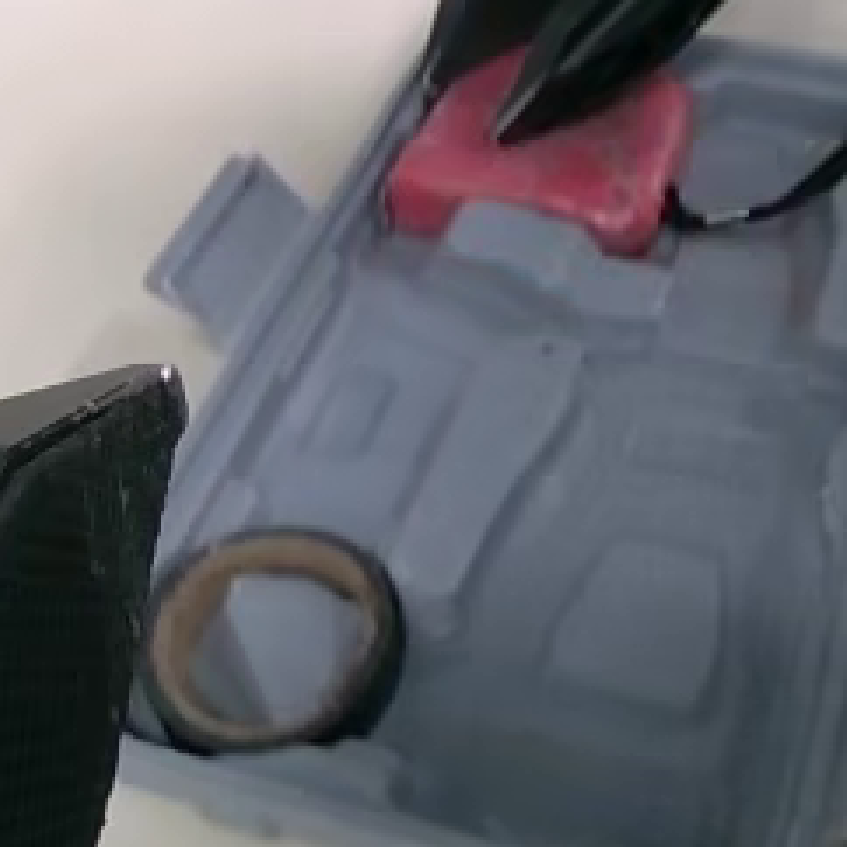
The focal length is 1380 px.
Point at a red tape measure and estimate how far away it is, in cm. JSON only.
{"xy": [526, 162], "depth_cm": 29.6}
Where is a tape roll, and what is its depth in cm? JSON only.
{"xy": [274, 645], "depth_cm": 22.7}
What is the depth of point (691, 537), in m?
0.243
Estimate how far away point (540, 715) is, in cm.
22.0
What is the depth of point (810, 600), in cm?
23.3
